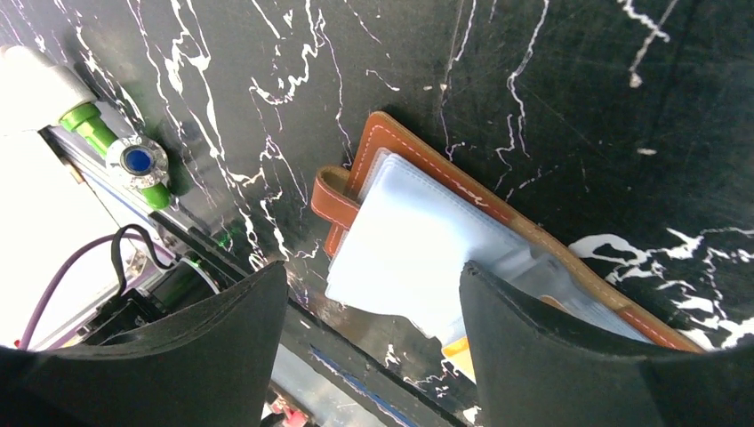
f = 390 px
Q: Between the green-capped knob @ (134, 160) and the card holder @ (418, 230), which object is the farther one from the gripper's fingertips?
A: the green-capped knob
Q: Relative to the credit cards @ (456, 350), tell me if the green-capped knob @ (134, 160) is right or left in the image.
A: left
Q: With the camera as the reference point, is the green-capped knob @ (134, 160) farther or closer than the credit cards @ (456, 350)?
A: farther
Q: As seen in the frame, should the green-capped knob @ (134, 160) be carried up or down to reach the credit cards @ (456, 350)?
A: down
